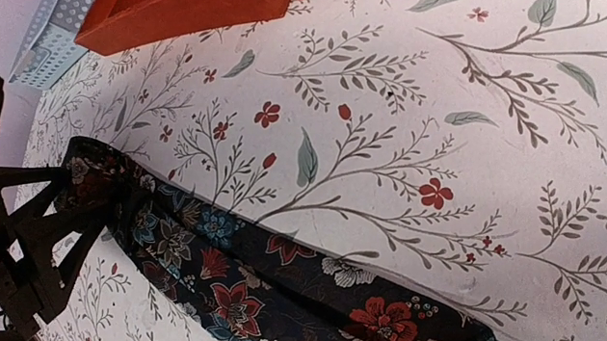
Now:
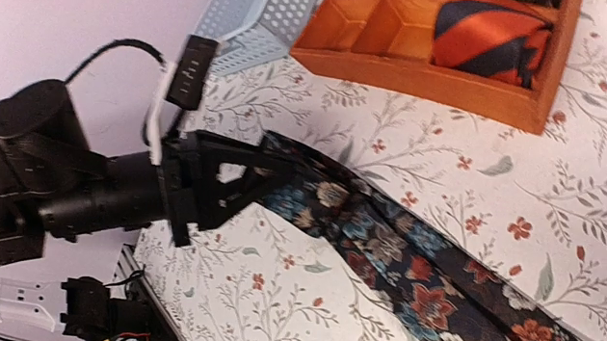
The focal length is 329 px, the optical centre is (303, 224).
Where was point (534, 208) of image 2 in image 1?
[280, 87]
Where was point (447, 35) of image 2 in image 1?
out of view
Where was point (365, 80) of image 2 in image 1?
[135, 41]
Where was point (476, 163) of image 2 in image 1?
[220, 70]
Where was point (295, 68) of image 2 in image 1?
[94, 58]
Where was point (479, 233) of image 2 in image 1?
[226, 137]
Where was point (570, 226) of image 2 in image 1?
[326, 88]
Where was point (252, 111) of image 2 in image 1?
[65, 110]
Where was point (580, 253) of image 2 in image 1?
[344, 113]
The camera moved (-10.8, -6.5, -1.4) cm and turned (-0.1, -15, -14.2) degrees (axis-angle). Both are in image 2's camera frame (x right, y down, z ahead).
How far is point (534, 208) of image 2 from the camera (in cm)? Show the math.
In image 1: (280, 87)
Lens distortion: too large to triangulate
Depth by eye ≈ 19.1 cm
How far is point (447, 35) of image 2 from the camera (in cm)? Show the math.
In image 1: out of view, so can't triangulate
Depth by eye ≈ 17.7 cm
